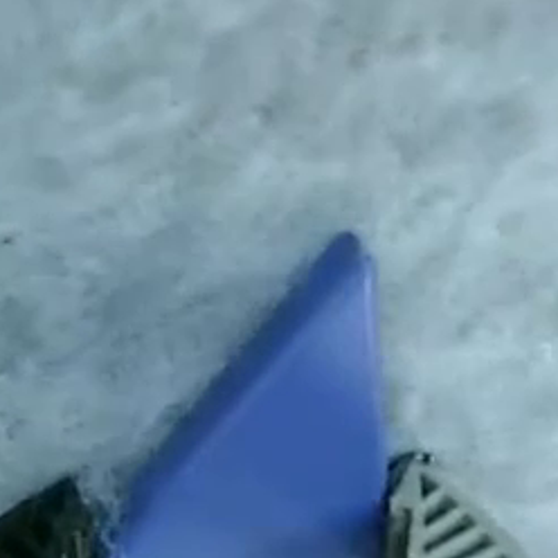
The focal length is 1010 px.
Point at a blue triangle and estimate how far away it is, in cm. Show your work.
Location: (246, 534)
Opposite edges: (147, 466), (385, 466)
Size in pixels = 385 - 147 = 238 px
True size ≈ 2.7 cm
Distance from the camera = focal length * true size / size in pixels = 1010 * 2.7 / 238 = 11.5 cm
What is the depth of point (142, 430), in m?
0.116
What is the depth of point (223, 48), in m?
0.094
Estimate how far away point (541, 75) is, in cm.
9.6
